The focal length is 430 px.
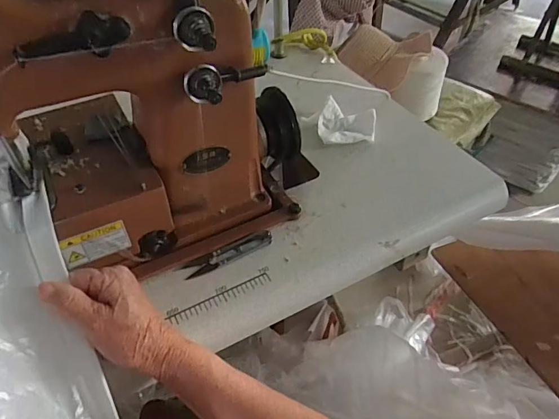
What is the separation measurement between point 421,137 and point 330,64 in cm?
25.1

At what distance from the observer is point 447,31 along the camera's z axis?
2.38 m

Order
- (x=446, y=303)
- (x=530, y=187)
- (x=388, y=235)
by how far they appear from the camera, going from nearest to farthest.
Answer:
1. (x=388, y=235)
2. (x=446, y=303)
3. (x=530, y=187)

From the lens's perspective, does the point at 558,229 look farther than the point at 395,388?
No

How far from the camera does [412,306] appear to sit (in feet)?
4.07

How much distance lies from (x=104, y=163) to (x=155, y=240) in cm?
9.3

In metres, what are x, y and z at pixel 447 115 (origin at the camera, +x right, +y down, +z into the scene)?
(0.453, -0.254, 1.154)

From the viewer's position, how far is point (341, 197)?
53.2 centimetres

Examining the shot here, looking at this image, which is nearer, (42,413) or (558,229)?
(42,413)

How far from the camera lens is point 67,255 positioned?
401mm

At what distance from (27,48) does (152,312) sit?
221 millimetres

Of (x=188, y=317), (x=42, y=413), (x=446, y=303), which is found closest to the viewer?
(x=42, y=413)

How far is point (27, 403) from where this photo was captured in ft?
1.02

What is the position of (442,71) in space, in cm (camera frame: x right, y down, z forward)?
(41.5, -35.3, 109.0)

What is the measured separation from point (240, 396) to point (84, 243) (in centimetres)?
20.5

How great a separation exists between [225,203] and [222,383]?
8.26 inches

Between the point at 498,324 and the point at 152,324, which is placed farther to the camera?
the point at 498,324

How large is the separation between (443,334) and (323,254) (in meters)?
0.84

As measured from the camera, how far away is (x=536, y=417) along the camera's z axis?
0.66m

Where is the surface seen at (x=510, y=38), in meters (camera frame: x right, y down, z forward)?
(0.958, -0.711, 1.767)

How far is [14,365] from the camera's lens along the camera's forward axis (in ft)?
1.05

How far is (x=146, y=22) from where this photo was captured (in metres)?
0.33

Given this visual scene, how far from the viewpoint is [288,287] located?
44.8 cm
